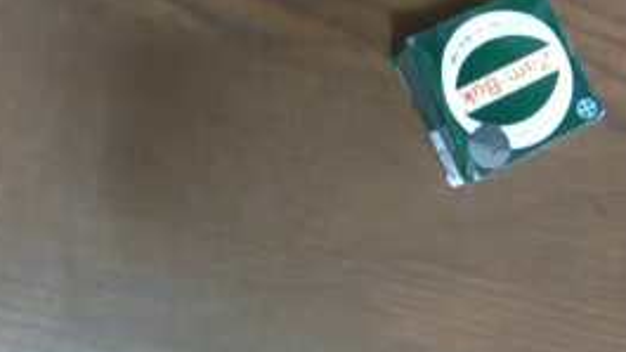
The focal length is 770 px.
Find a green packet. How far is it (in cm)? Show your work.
Position in the image: (490, 69)
Edges: (424, 117), (569, 49)
Span in pixels = sqrt((569 - 424)**2 + (117 - 49)**2) = 160 px
True span ~ 6.4 cm
Depth = focal length * true span / span in pixels = 770 * 6.4 / 160 = 30.8 cm
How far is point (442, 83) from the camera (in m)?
0.303
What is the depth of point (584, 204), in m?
0.332
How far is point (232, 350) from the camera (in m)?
0.311
